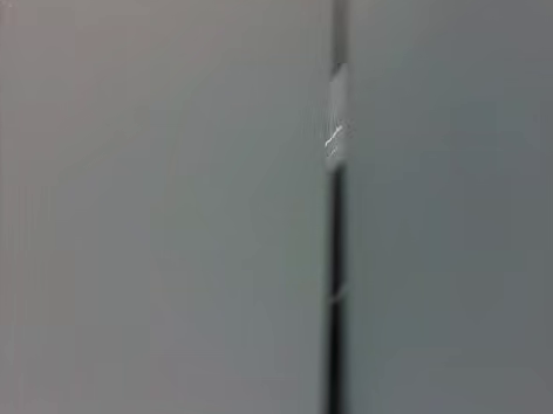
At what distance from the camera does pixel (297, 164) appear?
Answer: 93.2 cm.
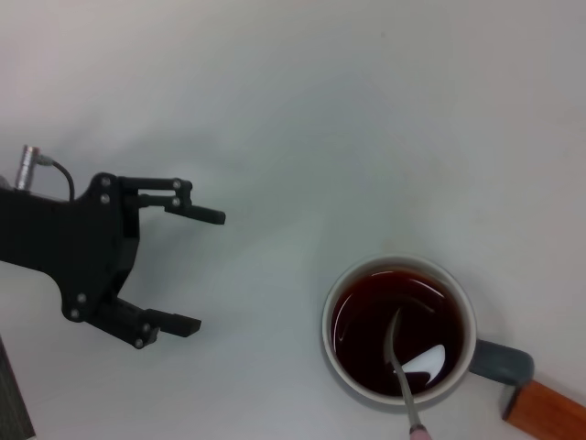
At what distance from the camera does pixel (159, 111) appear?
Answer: 44.6 cm.
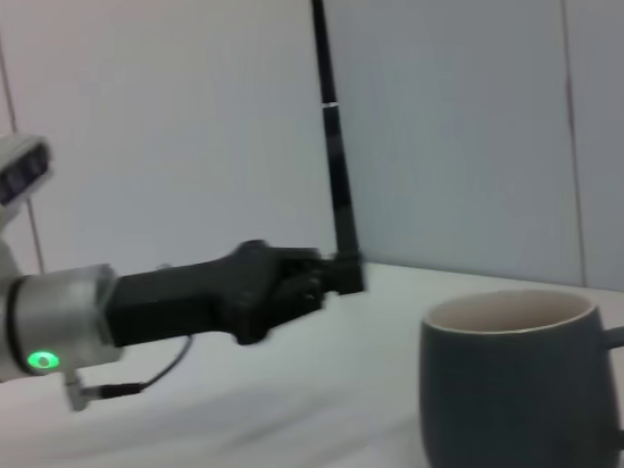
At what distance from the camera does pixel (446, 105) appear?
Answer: 80.7 cm.
